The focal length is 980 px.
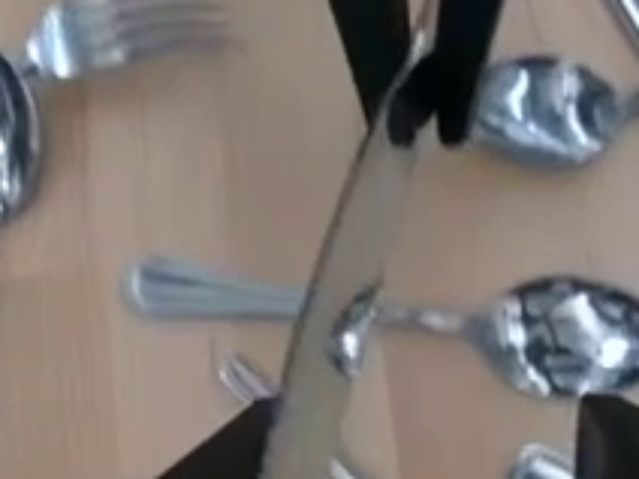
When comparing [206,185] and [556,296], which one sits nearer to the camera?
[556,296]

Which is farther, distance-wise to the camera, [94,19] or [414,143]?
[94,19]

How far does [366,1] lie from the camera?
0.513 ft

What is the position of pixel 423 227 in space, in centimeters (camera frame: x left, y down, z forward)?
(-3.5, -0.4, 33.2)

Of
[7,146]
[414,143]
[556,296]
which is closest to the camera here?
[414,143]

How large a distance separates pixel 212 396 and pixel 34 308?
7.2cm

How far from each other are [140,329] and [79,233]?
41 millimetres

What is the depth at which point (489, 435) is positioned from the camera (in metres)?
0.32

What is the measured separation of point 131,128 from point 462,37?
219 millimetres

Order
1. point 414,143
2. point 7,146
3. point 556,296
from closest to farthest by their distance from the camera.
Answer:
point 414,143 < point 556,296 < point 7,146

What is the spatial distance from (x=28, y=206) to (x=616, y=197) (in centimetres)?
20.5

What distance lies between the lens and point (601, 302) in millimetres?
299

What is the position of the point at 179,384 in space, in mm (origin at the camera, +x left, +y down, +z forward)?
(48, 49, 334)

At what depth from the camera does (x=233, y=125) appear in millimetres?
350

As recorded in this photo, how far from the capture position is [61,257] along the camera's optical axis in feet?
1.15

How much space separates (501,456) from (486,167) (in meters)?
0.10

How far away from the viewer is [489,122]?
32.0cm

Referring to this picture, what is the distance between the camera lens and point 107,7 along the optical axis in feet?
1.15

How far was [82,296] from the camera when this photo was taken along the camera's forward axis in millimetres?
345

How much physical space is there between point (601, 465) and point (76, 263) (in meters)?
0.28

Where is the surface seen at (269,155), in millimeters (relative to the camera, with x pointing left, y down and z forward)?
(17, -29, 345)

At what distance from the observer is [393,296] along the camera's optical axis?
0.33 metres
